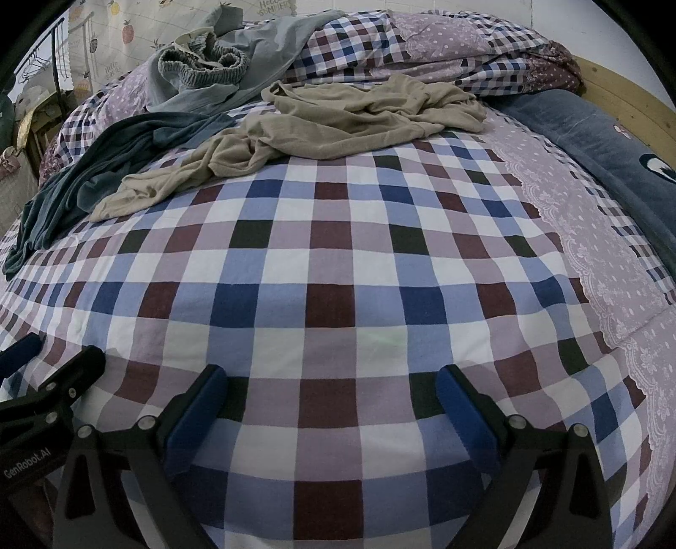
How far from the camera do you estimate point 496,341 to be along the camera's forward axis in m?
0.12

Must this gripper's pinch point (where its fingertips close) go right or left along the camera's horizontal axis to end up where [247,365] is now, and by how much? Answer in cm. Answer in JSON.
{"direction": "left", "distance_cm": 4.0}

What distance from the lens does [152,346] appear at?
0.11 m

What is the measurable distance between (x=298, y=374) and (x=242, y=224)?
0.336 feet

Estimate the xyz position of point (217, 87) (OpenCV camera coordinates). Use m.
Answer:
(-0.208, -0.367, 0.321)

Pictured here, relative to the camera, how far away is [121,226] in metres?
0.17

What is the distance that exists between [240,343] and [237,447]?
4.9 centimetres

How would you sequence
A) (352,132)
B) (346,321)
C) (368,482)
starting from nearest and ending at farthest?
1. (368,482)
2. (346,321)
3. (352,132)

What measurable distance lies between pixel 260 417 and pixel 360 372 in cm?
4.7

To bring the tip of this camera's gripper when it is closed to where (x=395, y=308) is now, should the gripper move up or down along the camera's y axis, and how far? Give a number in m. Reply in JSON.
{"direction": "up", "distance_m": 0.028}

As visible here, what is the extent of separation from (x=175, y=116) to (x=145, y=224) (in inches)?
9.35

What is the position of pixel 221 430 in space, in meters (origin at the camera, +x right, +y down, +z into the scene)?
(-0.047, 0.058, 0.091)

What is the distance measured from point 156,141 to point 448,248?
38.4 centimetres

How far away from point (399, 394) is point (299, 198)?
0.14 m

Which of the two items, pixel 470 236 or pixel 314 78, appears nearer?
pixel 470 236

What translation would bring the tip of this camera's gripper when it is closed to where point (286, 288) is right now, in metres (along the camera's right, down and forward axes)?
(-0.025, -0.039, 0.003)

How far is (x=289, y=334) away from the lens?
0.390ft

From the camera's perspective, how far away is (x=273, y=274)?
137 millimetres

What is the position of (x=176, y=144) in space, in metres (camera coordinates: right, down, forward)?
(-0.222, -0.209, 0.274)

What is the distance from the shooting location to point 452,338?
120 millimetres

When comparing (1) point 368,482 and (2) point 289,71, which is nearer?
(1) point 368,482

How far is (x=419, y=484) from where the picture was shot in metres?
0.08

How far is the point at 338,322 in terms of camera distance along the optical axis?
4.88 inches

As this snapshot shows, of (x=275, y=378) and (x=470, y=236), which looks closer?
(x=275, y=378)

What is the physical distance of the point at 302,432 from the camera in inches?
3.60

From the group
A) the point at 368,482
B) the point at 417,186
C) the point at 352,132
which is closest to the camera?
the point at 368,482

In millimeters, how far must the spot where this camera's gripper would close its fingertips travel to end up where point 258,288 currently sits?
55
